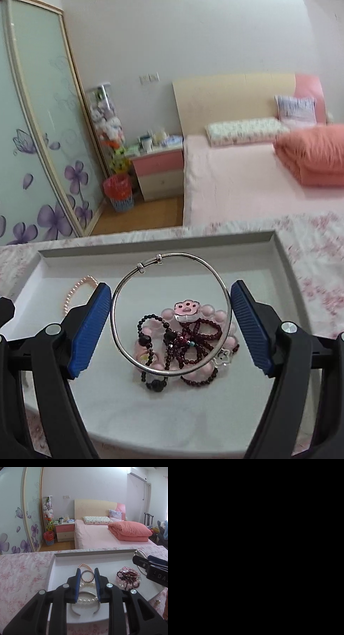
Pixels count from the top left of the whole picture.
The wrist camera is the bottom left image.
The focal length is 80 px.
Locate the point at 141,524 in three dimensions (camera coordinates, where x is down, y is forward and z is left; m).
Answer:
(-0.494, 1.109, -1.051)

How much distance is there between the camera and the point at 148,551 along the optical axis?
32.7cm

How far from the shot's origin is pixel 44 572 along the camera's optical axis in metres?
0.226

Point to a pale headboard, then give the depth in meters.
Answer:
[95, 508], 1.842 meters

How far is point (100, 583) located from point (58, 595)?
4.5cm

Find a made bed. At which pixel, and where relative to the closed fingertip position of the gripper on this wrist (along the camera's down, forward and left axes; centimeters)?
(94, 536), offset (-24.6, 103.2, -15.2)

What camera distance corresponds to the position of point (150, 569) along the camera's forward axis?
0.074m

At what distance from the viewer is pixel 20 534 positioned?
37.20 inches

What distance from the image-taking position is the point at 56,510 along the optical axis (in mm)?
1785

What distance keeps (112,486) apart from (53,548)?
2.301 meters

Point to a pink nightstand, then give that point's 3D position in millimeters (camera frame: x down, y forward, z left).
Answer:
[64,531], at (-456, 1794, 450)

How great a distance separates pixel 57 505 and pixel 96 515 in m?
1.083

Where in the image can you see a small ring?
[87, 576]

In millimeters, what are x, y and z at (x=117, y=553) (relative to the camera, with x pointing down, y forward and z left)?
(9, 282, -128)

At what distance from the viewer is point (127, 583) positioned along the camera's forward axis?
0.590 ft

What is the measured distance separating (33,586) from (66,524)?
5.578ft

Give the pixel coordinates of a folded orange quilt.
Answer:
(130, 531)

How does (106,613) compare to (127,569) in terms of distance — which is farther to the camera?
(127,569)

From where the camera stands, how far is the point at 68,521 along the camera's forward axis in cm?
175.8

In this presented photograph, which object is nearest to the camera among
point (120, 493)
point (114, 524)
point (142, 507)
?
point (114, 524)

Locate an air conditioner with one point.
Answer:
(137, 475)

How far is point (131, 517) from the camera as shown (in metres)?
2.169

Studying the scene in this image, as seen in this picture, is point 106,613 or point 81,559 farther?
point 81,559
